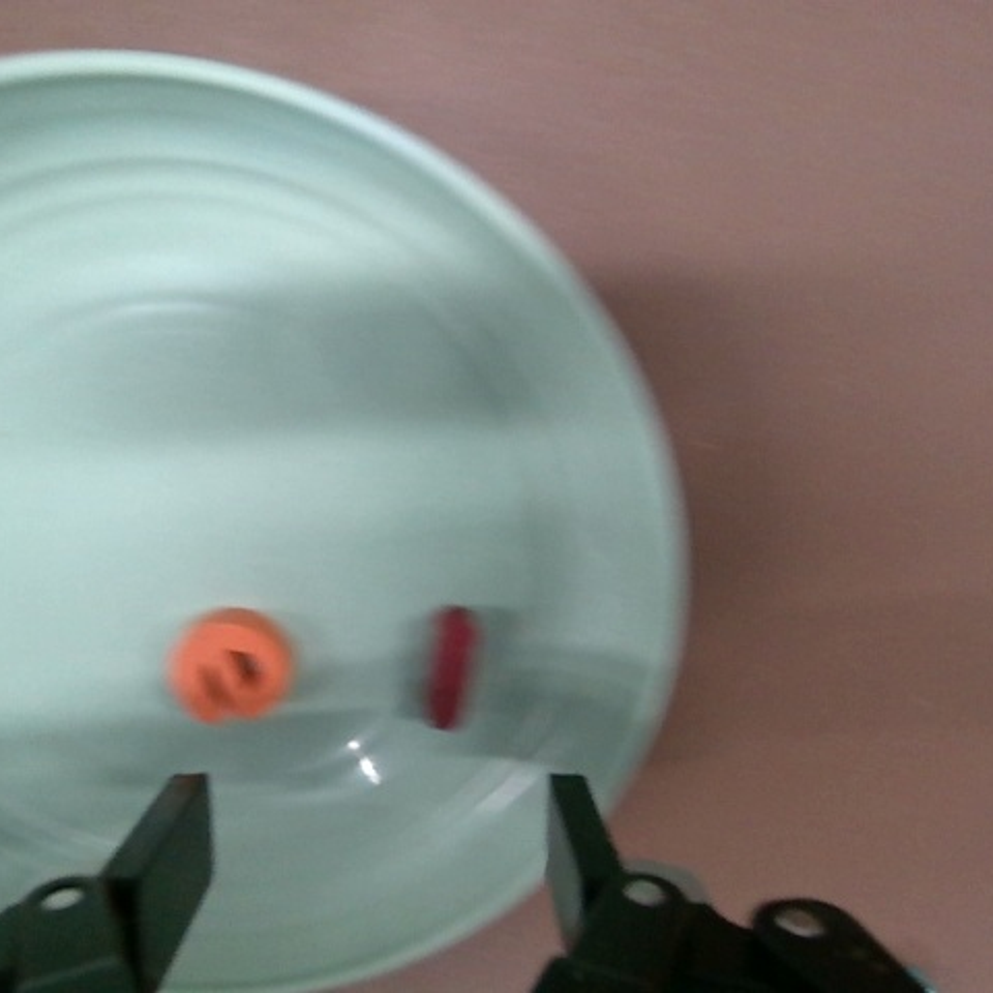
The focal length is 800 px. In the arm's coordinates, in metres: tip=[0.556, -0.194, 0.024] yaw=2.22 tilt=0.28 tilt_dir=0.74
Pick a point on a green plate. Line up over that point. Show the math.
Green plate: pixel (9, 249)
Going straight down, the gripper lands at: (381, 731)
Error right in the picture ≈ -0.062 m
Error up in the picture ≈ 0.110 m
Picture right, in the arm's axes = (cos(yaw), sin(yaw)) = (cos(2.22), sin(2.22)) = (-0.605, 0.797)
Picture up, in the arm's axes = (-sin(yaw), cos(yaw)) = (-0.797, -0.605)
Move = error right × picture right + error up × picture up = -0.062 × (-0.605, 0.797) + 0.110 × (-0.797, -0.605) = (-0.050, -0.116) m
Goal = tip + move = (0.556, -0.194) + (-0.050, -0.116) = (0.506, -0.310) m
Distance to move = √((-0.050)² + (-0.116)²) = 0.126 m
Lined up already (within 0.02 m)? 0.126 ≥ 0.02, so no
